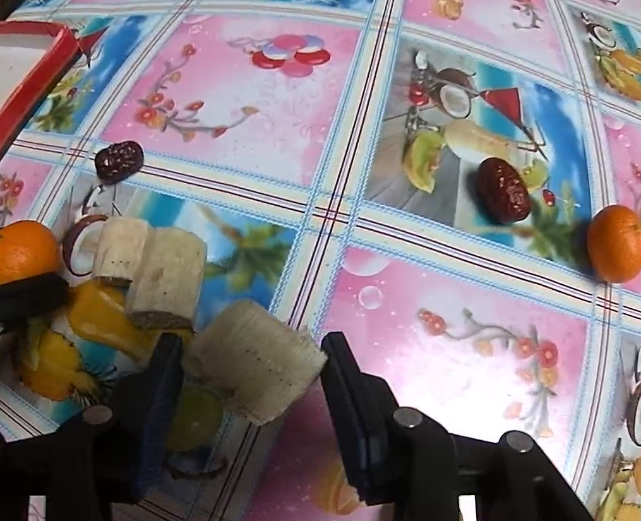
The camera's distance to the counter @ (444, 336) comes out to 5.9 inches.
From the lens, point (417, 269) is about 6.2 inches away.
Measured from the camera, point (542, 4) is 9.2 inches away.
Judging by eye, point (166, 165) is 7.0 inches from the camera.
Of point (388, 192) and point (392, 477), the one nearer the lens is point (392, 477).
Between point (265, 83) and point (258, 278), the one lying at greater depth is point (265, 83).
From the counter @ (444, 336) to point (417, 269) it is 1.2 inches.
